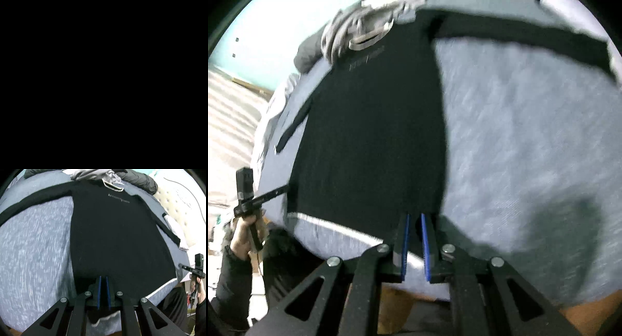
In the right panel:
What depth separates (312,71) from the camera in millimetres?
770

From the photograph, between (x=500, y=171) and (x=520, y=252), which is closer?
(x=520, y=252)

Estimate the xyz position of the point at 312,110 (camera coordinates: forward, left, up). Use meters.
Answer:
(0.421, 0.341, 0.224)

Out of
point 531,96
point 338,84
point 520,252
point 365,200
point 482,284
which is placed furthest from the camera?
point 338,84

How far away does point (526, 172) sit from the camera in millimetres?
105

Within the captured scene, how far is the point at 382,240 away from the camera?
0.16 m

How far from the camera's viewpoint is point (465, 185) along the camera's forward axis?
5.24 inches

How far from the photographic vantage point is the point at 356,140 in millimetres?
228

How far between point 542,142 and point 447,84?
13.9cm

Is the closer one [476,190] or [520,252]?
[520,252]

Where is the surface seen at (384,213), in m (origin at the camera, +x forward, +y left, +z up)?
(0.165, 0.031, -0.039)

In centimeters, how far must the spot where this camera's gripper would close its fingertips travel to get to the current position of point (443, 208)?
2.8

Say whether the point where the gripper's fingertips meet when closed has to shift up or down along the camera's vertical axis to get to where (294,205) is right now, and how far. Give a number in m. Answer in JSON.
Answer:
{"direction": "down", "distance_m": 0.038}

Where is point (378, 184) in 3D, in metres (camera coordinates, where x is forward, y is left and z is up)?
(0.178, 0.040, -0.009)

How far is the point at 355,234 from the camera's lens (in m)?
0.19

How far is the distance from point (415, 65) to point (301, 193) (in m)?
0.37

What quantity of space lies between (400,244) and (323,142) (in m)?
0.30

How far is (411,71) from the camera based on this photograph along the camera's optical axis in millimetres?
218

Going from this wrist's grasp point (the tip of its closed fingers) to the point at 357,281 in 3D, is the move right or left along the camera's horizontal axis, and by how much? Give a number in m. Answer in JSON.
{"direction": "left", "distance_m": 0.025}

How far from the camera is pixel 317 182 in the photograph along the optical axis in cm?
27.1

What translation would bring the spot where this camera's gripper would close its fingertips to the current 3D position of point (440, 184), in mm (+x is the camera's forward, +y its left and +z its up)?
(17, -24, 29)

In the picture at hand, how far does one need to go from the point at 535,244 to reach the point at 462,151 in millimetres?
105

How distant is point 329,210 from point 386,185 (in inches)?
5.34

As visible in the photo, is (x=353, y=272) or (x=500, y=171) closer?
(x=353, y=272)

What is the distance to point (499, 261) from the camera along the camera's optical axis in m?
0.06

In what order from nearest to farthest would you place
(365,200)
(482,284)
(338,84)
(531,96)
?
(482,284)
(531,96)
(365,200)
(338,84)

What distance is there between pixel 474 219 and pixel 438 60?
0.781 ft
